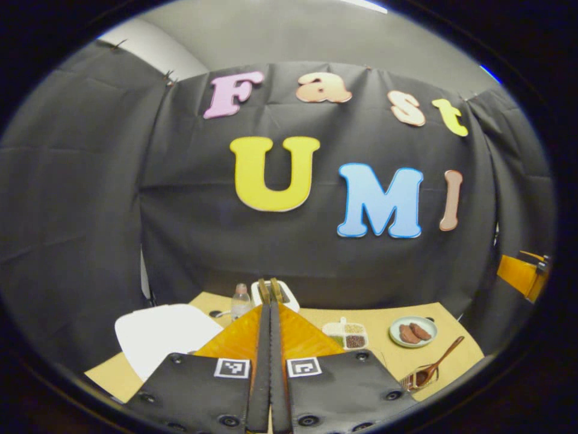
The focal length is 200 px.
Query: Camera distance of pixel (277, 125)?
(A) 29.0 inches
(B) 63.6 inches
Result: (A)
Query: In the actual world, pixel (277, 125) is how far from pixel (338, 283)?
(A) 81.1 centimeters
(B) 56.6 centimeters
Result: (A)
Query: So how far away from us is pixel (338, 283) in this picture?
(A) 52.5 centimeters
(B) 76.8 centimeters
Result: (B)
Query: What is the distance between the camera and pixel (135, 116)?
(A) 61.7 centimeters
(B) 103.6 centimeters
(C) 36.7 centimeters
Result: (A)
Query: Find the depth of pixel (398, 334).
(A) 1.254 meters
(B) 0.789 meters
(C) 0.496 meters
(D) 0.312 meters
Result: (C)
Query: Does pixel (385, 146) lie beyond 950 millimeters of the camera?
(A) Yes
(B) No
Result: (B)
